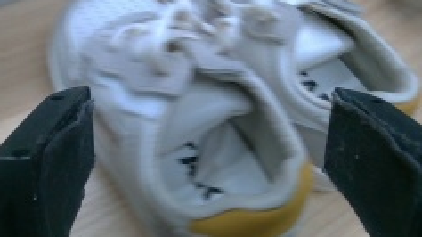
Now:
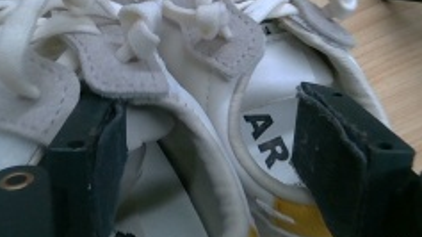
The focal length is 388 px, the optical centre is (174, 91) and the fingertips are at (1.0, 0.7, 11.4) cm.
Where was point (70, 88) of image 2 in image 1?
[188, 67]
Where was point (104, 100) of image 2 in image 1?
[205, 77]
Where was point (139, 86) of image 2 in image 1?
[226, 66]
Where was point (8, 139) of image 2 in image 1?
[151, 98]
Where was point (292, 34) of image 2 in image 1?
[317, 13]
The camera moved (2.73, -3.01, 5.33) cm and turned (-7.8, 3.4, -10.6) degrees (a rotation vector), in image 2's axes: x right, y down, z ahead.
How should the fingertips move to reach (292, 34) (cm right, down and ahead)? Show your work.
Same point in image 1: (317, 13)
Lens distortion: small
Without the rotation = (317, 13) rotated by (7.8, -3.4, 10.6) degrees = (312, -15)
Disparity in y = -15 − 34 = -49 px
Pixels from centre = -15 − 91 = -106 px
Depth = (focal length × move down − pixels from centre × move ahead) / disparity = (388 × (-3.01) − (-106) × 5.33) / (-49) = (-1167.88 − (-564.98)) / (-49) = -602.9 / (-49) = 12.3 cm
Right of the camera = (x − centre x) × depth / focal length = (292 − 174) × 12.3 / 388 = 3.7 cm
Down from the camera = (y − centre y) × depth / focal length = (34 − 91) × 12.3 / 388 = -1.8 cm
From the fingertips = (right, down, depth) − fingertips = (3.7, -1.8, 12.3) − (1.0, 0.7, 11.4) = (2.7, -2.5, 0.9) cm
If I closed now, would that point be between the fingertips? no
